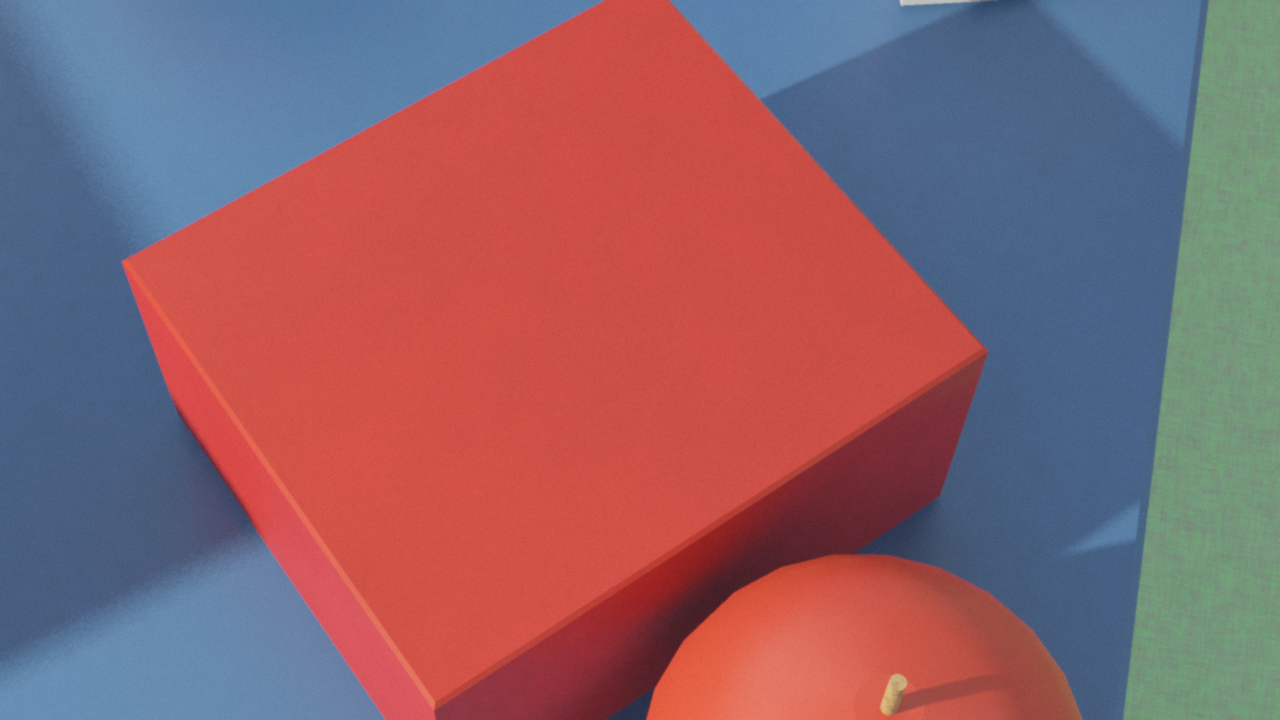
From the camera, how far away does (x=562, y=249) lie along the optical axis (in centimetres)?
35.2

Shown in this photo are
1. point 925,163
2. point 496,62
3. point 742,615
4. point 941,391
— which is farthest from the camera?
point 925,163

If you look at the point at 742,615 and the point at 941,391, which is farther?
the point at 941,391

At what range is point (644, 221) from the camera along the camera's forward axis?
0.355m

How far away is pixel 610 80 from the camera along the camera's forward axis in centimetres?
37.0

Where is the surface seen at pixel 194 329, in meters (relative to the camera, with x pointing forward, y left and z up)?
(0.343, 0.074, 0.005)

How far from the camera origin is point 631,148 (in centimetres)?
36.3

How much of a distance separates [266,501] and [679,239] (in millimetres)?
83

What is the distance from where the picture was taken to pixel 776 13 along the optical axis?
451 mm

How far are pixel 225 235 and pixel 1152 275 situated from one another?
0.614 feet

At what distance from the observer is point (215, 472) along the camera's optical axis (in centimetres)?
39.3

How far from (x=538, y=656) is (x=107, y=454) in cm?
11.5

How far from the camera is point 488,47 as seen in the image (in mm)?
444

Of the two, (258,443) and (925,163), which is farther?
(925,163)

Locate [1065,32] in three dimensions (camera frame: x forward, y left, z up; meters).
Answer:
(0.450, -0.093, 0.071)

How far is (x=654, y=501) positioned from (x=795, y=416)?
0.091 ft

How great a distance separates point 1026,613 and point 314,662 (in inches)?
5.15

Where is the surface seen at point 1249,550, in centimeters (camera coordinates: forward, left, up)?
(133.2, -39.3, -12.3)

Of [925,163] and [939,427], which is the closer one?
[939,427]

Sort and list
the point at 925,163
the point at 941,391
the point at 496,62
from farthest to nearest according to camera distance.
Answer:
the point at 925,163, the point at 496,62, the point at 941,391

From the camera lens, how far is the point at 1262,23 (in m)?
1.547

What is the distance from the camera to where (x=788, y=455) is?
1.094ft

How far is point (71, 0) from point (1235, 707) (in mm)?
1008
